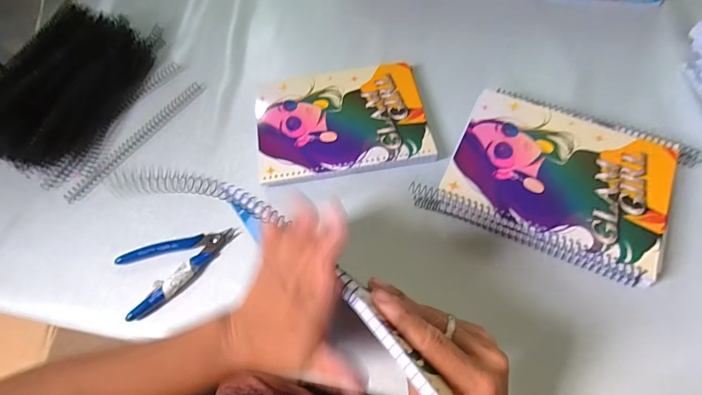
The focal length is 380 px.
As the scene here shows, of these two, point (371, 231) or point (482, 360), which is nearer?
point (482, 360)

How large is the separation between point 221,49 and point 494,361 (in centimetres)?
52.5

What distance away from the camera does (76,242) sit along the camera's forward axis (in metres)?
0.411

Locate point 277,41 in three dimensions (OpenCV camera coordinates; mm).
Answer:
(-104, -220, 539)

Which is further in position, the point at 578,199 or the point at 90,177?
the point at 90,177

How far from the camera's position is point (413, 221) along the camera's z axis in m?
0.406

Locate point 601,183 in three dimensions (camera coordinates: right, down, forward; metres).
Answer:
(0.245, -0.014, 0.379)

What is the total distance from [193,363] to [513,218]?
297 mm

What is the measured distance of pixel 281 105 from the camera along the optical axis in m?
0.465

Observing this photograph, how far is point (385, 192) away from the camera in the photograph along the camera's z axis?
1.375 feet

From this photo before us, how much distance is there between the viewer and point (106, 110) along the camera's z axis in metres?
0.481

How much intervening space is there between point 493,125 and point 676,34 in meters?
0.309

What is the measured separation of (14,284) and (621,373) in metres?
0.593

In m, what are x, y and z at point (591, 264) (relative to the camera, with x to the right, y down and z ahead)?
(0.214, 0.059, 0.345)

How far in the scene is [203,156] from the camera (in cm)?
46.1

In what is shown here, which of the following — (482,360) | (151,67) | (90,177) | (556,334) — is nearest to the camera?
(482,360)

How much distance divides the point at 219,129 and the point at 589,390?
1.523 feet

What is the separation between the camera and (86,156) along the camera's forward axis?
45.7cm

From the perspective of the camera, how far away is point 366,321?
222 millimetres

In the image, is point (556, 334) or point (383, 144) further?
point (383, 144)

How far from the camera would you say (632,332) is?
1.130 feet

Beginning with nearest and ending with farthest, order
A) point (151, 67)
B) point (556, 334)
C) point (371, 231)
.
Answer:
point (556, 334) < point (371, 231) < point (151, 67)

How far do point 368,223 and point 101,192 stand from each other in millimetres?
315
